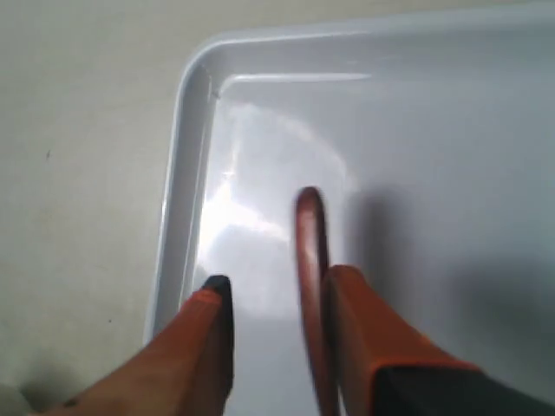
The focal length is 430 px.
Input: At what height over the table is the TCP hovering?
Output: 4.7cm.
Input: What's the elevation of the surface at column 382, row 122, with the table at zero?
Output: 0.0cm.
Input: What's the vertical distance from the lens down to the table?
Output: 14.7cm.
